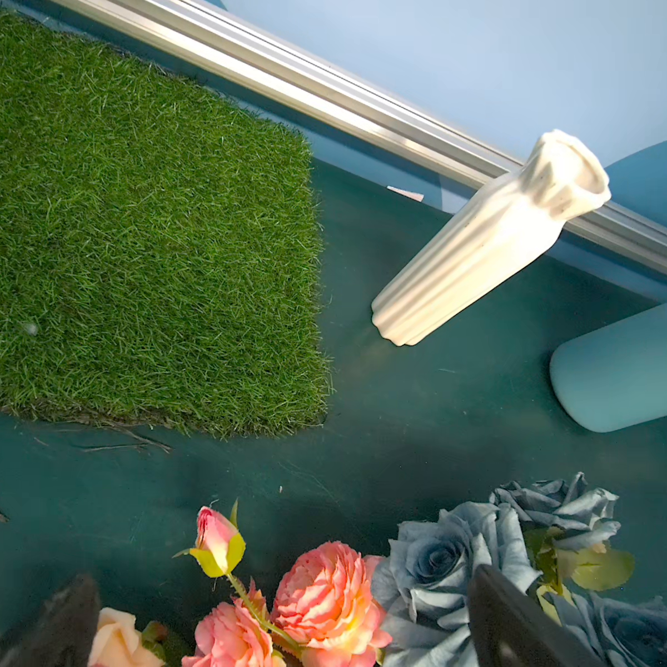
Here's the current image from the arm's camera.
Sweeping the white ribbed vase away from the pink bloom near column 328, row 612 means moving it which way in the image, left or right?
right
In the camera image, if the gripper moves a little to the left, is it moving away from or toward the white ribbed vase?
away from
